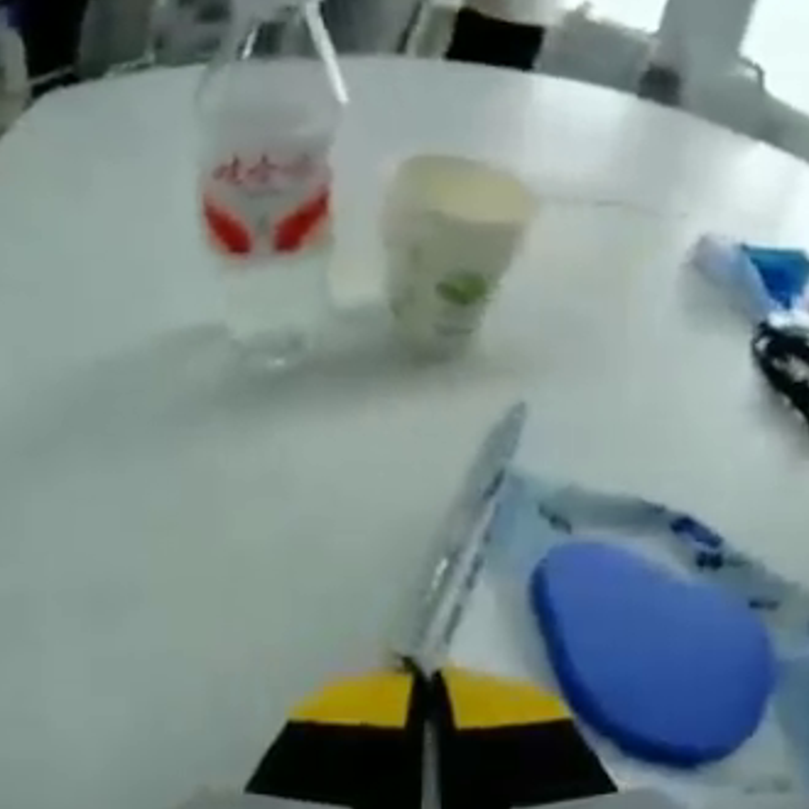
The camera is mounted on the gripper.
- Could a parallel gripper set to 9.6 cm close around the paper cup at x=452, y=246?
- yes
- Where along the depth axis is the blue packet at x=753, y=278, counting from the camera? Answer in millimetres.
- 325 mm
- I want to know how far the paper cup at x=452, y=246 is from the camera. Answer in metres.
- 0.192 m
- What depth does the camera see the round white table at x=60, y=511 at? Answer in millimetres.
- 163 mm
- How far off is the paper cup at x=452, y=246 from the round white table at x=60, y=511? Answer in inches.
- 7.2 in
